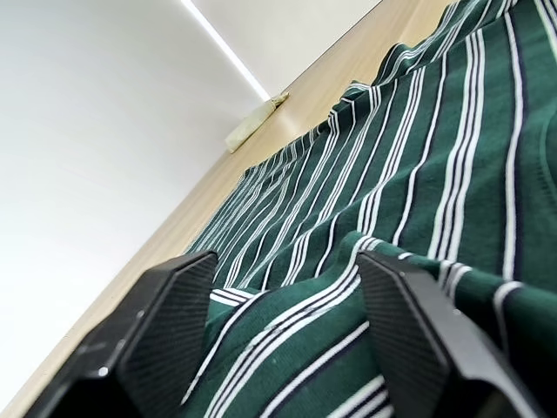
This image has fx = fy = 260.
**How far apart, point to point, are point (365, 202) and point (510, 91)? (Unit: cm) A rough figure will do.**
9

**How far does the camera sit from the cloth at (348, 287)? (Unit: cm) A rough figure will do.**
11

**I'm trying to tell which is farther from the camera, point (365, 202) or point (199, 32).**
point (199, 32)

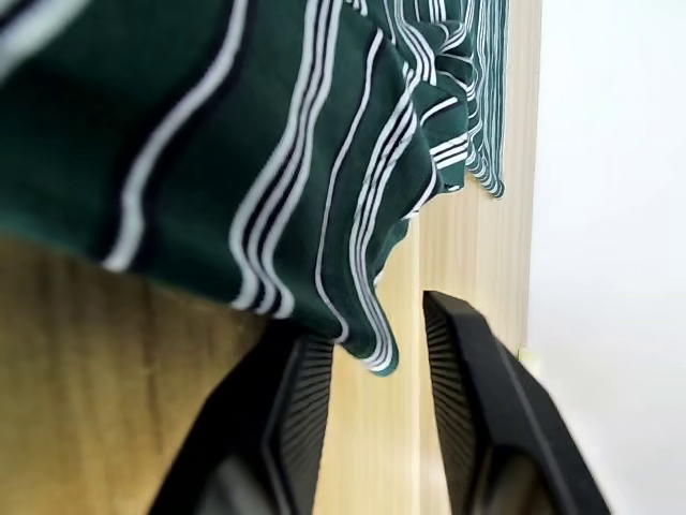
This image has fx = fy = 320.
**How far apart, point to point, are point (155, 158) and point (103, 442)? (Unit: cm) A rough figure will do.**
6

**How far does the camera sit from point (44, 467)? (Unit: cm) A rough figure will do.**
6

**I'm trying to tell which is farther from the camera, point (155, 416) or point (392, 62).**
point (392, 62)

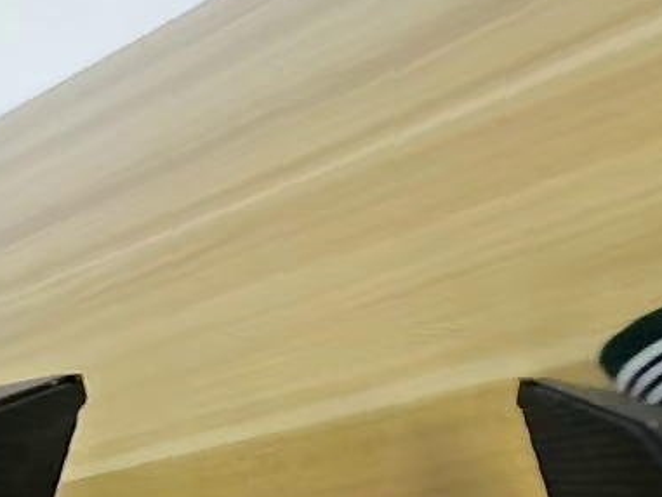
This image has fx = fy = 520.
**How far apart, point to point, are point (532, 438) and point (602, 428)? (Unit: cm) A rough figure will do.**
2

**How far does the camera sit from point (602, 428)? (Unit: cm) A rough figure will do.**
7

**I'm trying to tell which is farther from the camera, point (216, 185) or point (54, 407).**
point (216, 185)

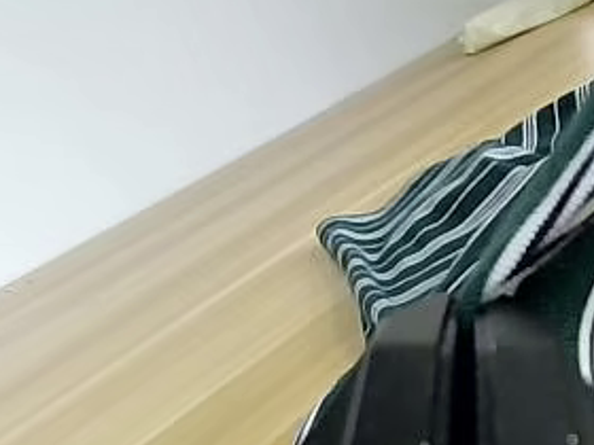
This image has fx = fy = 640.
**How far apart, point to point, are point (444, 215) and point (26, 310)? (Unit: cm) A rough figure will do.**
44

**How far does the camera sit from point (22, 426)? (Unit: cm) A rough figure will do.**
38

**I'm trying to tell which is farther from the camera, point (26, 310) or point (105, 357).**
point (26, 310)

